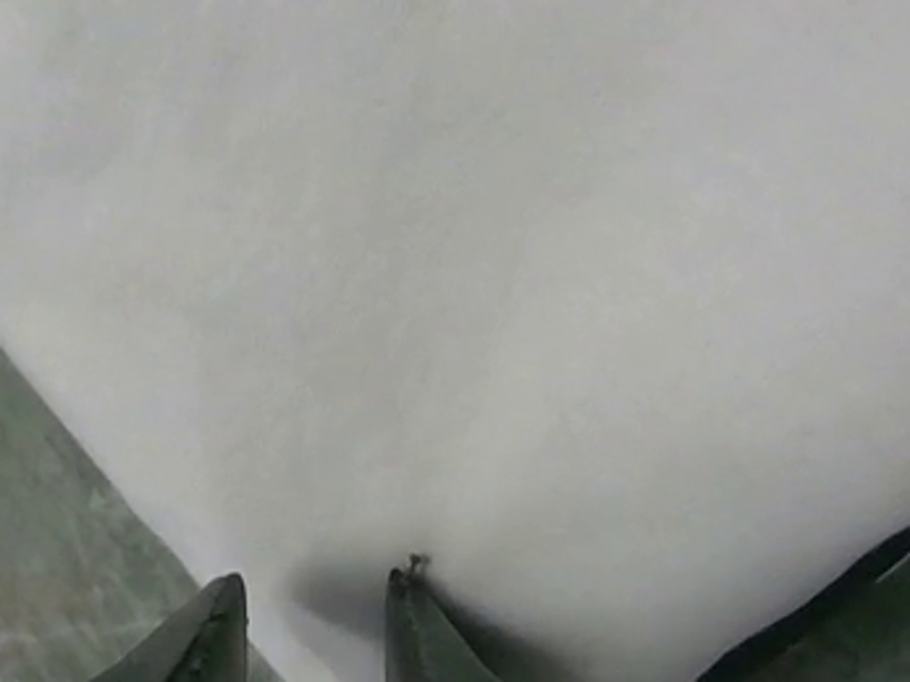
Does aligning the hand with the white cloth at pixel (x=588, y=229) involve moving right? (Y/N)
Y
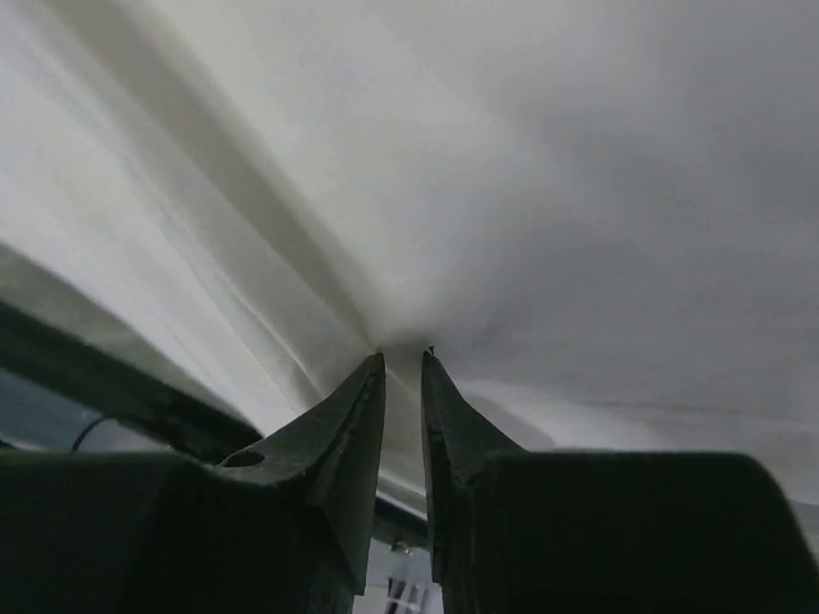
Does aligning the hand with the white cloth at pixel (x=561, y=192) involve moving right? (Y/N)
Y
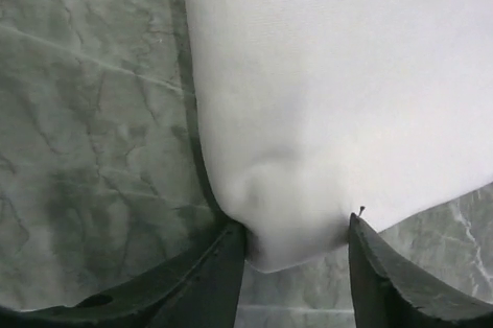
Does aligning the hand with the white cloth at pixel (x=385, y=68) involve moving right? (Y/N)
Y
